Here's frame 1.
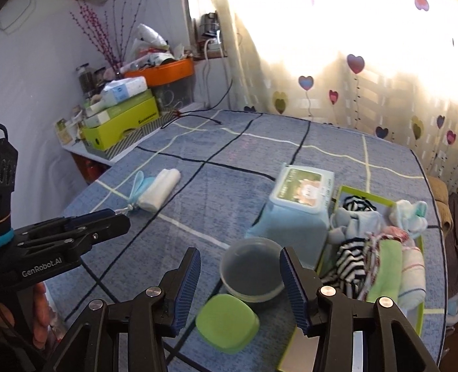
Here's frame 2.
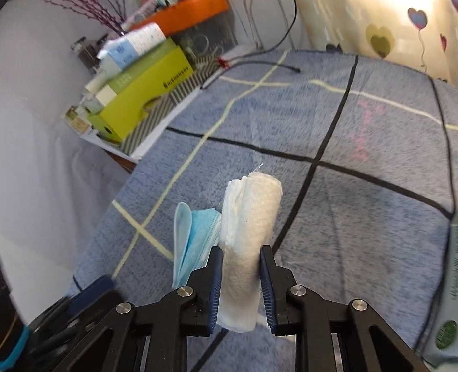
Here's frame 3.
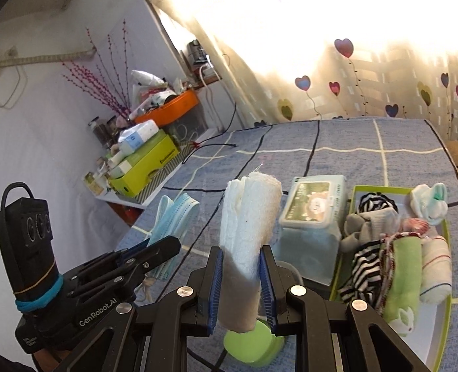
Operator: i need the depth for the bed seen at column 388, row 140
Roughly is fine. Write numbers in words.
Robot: Thirty-five centimetres
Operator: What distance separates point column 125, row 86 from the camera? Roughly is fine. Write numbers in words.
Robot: Eighty-six centimetres
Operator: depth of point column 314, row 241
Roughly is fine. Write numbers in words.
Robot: Twenty-one centimetres
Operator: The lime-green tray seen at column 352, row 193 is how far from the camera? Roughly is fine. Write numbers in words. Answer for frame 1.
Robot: Twenty-nine centimetres
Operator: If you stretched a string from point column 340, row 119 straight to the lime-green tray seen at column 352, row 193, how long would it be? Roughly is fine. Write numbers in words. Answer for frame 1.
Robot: Forty centimetres
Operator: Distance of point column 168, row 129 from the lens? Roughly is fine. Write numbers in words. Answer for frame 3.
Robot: Eighty centimetres
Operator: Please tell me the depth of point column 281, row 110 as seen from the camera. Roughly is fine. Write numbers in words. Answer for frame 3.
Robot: Sixty-two centimetres
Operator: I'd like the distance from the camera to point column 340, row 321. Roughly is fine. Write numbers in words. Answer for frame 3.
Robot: Six centimetres
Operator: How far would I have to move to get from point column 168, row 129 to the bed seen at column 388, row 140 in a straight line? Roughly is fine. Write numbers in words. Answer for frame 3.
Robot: Seventy-seven centimetres
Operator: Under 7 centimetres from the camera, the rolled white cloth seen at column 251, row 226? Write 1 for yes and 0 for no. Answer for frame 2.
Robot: 0
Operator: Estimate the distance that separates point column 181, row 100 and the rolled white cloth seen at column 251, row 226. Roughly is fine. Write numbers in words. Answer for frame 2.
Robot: Thirty-nine centimetres
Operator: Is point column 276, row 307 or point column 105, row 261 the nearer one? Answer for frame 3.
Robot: Point column 276, row 307
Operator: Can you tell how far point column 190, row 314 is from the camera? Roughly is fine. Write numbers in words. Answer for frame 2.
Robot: Six centimetres
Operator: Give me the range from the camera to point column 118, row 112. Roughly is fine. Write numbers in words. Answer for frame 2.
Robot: Thirty-seven centimetres
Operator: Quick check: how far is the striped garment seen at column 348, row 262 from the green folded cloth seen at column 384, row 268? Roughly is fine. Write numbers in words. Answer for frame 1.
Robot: Five centimetres
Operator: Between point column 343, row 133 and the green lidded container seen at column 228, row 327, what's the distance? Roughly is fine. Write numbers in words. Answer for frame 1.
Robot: Fifty-four centimetres
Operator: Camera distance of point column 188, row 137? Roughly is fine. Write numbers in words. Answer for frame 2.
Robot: Thirty-one centimetres
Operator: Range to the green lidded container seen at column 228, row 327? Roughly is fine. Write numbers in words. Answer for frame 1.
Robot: Fourteen centimetres
